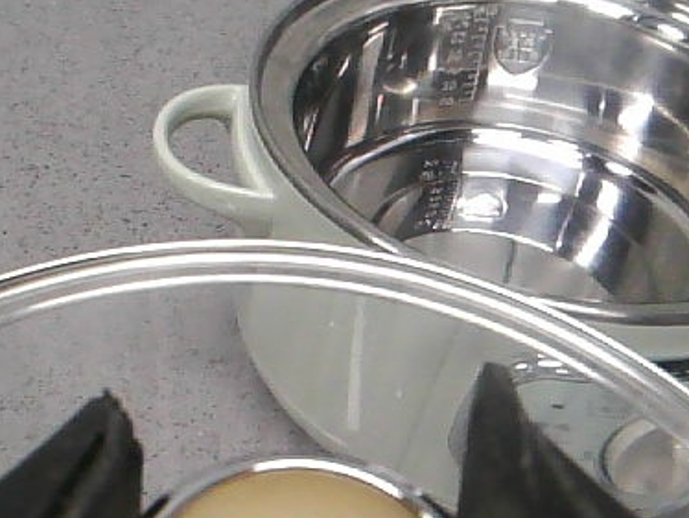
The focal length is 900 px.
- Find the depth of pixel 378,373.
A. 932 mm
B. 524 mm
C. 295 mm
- C. 295 mm
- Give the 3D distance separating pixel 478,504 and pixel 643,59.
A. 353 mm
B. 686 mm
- A. 353 mm
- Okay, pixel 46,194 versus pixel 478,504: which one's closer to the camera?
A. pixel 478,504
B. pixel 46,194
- A. pixel 478,504
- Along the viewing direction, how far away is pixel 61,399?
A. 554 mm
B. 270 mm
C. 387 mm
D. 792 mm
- C. 387 mm
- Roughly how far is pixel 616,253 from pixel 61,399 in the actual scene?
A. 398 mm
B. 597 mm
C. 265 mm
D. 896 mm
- C. 265 mm
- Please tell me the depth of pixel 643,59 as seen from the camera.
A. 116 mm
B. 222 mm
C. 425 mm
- C. 425 mm
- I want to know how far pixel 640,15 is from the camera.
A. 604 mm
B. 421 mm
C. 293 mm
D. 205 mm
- B. 421 mm
